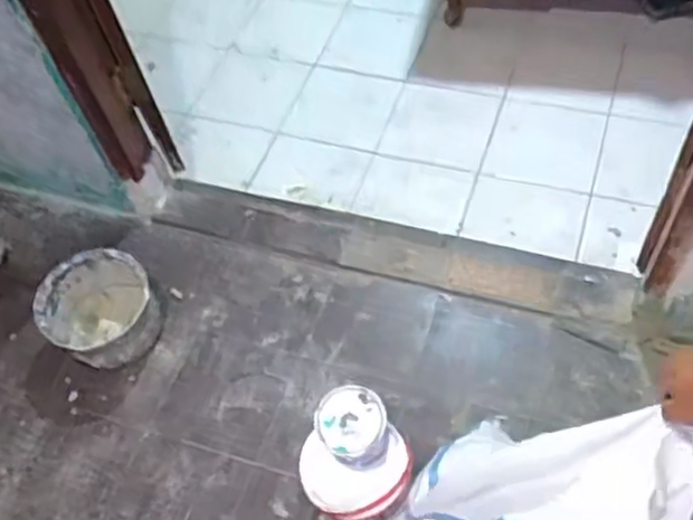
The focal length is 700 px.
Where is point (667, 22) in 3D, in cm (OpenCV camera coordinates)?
(98.9, -72.8, 213.7)

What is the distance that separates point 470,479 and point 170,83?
166.2cm

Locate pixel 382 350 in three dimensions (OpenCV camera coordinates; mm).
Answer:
(81, 201, 1543)

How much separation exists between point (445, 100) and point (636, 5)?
63.9 cm

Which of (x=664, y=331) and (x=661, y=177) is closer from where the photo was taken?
(x=664, y=331)

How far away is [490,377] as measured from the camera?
1.485 m

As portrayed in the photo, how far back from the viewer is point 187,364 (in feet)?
5.184

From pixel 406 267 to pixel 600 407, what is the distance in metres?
0.538

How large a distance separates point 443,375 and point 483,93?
3.104 ft

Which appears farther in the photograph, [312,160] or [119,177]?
[312,160]

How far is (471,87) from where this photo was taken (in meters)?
2.101

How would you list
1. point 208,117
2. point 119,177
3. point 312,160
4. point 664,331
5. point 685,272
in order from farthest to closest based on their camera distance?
point 208,117
point 312,160
point 119,177
point 664,331
point 685,272

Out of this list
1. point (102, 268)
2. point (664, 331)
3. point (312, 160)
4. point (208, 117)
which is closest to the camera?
point (664, 331)

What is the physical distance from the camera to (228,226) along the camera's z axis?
1.766 m

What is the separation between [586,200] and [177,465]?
1206mm

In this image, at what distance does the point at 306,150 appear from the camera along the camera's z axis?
6.636 feet

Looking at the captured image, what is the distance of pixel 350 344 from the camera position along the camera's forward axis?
1.563 m

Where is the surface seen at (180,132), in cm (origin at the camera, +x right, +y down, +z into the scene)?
(-50.6, -38.9, 220.9)

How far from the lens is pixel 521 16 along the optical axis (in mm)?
2288

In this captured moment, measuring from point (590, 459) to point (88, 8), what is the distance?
128.8 cm

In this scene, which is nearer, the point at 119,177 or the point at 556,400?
the point at 556,400

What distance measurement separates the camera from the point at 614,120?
193.5 cm

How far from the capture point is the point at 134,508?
141.2 cm
